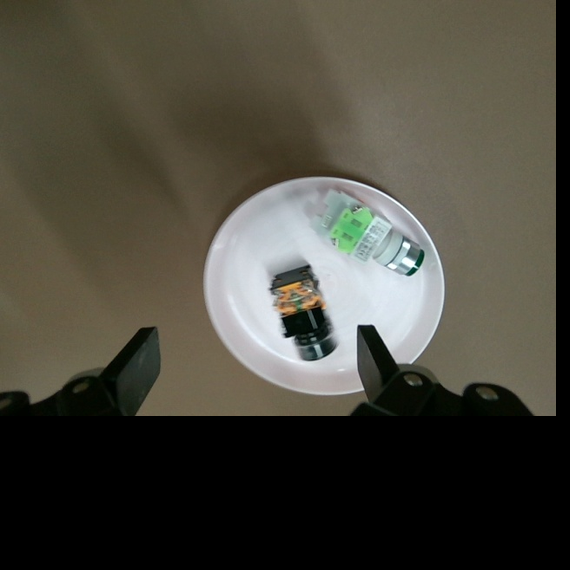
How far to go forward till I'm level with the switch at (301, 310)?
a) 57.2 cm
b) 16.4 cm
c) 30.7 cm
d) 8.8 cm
d
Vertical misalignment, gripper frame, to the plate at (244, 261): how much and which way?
0.4 cm up.
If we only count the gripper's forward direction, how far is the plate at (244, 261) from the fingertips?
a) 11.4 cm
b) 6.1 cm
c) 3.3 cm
a
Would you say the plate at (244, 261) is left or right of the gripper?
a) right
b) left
b
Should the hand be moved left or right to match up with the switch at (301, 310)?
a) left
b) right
b
